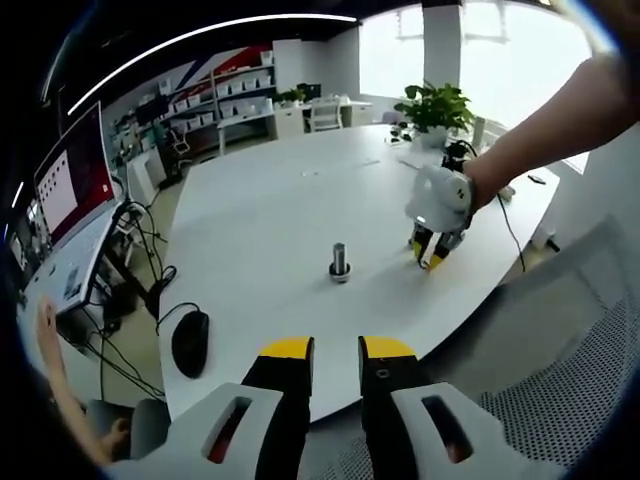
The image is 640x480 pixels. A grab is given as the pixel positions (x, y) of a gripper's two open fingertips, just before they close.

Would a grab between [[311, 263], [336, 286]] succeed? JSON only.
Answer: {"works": false, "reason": "misses"}

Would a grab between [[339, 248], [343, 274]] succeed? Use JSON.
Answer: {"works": true}

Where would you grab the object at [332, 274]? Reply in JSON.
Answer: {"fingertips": [[325, 252], [353, 271]]}

